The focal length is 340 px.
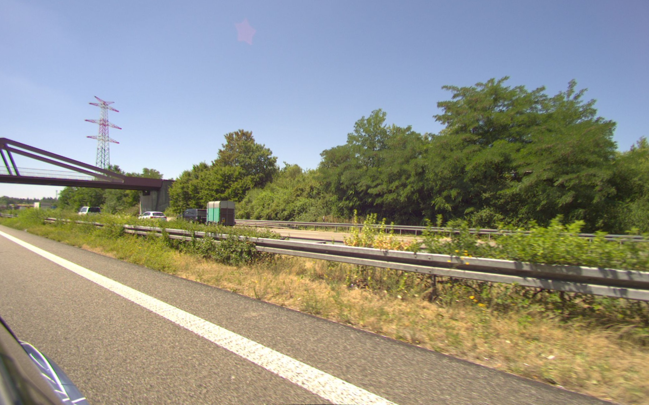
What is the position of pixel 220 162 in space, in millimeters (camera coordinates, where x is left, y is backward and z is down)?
(16602, -56825, -6301)

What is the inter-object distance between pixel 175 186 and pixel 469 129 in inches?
2011

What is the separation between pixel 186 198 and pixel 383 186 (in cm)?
4111

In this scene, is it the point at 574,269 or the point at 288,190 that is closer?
the point at 574,269

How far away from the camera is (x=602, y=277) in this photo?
149 inches

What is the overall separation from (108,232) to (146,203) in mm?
57419

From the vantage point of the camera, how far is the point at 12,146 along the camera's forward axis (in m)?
49.8

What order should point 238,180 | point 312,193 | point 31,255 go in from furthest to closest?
point 238,180
point 312,193
point 31,255

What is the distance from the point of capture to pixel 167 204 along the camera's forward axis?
6619 centimetres

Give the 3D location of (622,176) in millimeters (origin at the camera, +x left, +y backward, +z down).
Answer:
(-19821, -22063, -1577)

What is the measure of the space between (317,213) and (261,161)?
2335 centimetres

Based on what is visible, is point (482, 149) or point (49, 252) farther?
point (482, 149)

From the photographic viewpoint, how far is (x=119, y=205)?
78949 mm

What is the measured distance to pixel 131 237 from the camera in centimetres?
1260

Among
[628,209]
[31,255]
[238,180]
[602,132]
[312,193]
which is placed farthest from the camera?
[238,180]

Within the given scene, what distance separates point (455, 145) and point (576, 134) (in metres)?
7.59

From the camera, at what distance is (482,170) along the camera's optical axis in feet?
79.2

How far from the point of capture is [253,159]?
175ft

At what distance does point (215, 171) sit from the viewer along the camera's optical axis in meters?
53.6

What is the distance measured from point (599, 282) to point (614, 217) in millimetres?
22845

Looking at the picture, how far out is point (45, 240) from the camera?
15.8 metres

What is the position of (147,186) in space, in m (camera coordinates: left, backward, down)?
(32.23, -63.26, -2.79)

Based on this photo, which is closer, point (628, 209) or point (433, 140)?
point (628, 209)
